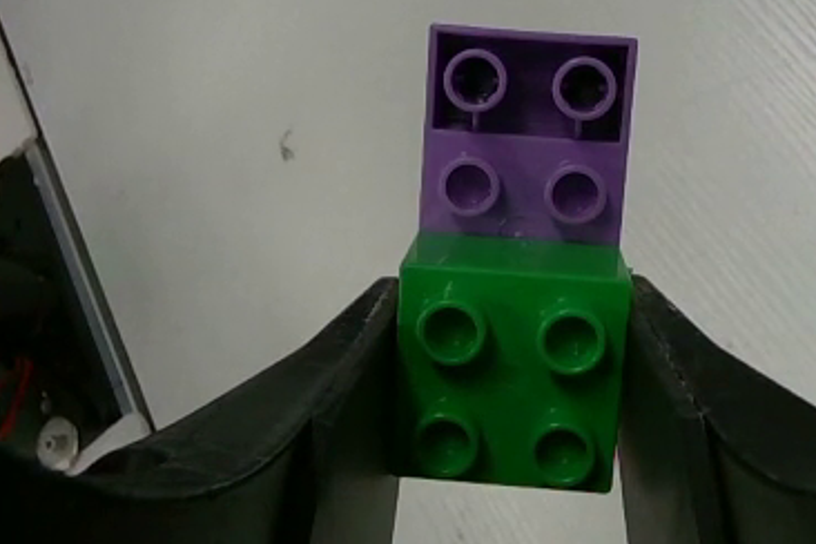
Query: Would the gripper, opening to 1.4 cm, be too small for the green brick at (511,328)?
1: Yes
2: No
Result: 1
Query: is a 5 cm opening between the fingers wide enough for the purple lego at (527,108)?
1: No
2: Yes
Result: 2
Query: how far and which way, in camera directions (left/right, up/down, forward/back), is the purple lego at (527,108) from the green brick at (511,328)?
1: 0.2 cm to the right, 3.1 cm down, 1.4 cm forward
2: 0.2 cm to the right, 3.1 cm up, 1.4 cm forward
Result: 2
